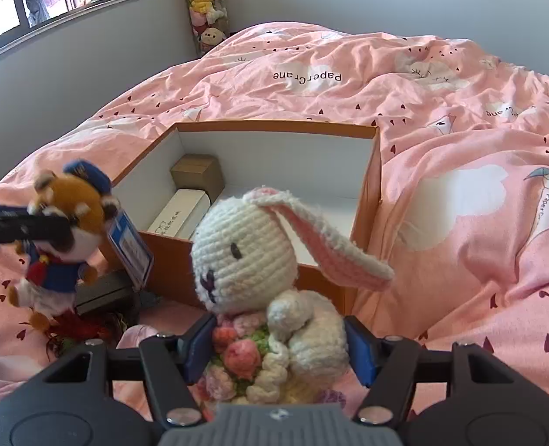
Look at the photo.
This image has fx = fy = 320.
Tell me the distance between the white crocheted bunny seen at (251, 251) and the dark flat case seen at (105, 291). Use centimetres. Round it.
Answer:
The straight-line distance between the white crocheted bunny seen at (251, 251) and the dark flat case seen at (105, 291) is 28 centimetres.
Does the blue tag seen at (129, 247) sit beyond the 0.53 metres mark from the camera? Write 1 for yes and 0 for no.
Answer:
0
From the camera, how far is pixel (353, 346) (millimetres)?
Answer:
From where the picture was taken, pixel (353, 346) is about 104 millimetres away.
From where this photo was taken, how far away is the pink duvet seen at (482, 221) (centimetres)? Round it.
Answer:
Measured from the camera, the pink duvet seen at (482, 221) is 25 centimetres away.
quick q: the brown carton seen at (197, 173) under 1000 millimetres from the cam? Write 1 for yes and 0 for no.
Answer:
1
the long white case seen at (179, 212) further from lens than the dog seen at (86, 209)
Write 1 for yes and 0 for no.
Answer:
1
